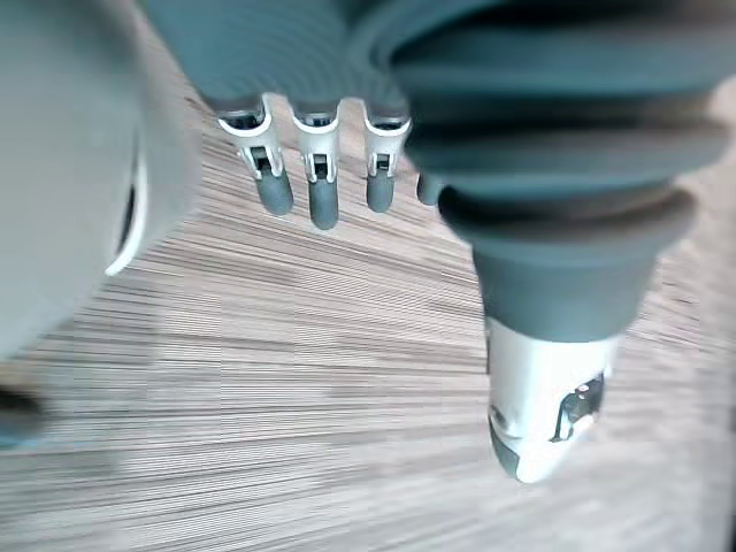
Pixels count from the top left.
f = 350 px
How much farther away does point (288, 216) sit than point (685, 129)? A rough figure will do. 45 cm
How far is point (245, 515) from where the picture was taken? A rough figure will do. 51 cm
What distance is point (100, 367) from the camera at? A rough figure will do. 41 cm
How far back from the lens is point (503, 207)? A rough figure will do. 7 cm
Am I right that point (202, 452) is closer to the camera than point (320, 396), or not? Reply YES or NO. YES
